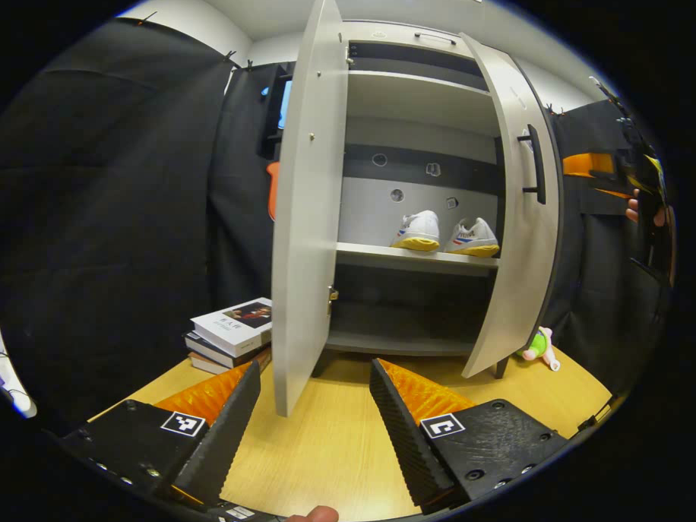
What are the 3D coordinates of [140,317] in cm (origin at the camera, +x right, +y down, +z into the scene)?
(-71.7, 23.3, 59.7)

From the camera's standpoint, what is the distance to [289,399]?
25.2 cm

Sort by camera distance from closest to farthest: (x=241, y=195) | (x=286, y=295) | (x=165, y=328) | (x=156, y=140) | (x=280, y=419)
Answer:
(x=286, y=295) → (x=280, y=419) → (x=156, y=140) → (x=165, y=328) → (x=241, y=195)

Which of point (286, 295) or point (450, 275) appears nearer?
point (286, 295)

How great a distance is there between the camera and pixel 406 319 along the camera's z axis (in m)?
0.669

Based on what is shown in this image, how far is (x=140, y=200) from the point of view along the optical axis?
573 mm

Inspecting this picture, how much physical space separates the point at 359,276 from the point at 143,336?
2.713 ft

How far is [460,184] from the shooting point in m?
0.719

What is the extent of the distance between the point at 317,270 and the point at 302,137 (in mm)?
208

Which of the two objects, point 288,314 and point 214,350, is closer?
point 288,314

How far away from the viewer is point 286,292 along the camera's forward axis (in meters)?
0.223

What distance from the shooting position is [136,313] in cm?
58.1

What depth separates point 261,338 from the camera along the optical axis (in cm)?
52.7

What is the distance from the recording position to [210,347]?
0.467m

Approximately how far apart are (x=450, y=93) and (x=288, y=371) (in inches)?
29.94

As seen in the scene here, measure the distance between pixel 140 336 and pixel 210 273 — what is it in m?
0.466

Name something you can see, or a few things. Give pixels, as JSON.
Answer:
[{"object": "tall grey laminate shoe cabinet", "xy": [418, 82]}, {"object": "light wooden desk", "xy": [327, 447]}]

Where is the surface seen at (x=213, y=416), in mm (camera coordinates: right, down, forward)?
(-57, 80, 74)
